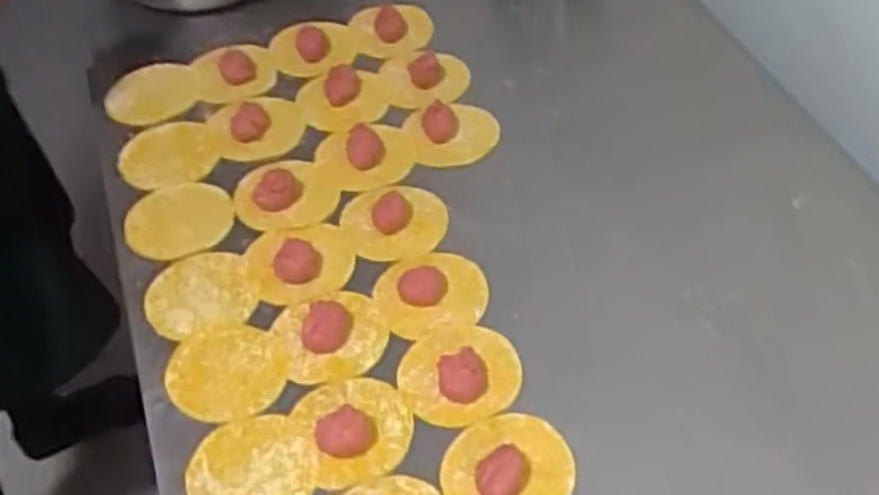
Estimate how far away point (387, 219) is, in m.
0.741
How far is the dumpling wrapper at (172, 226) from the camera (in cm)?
75.2
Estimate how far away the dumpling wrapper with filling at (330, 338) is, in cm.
67.1
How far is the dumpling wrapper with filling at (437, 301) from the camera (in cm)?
69.1
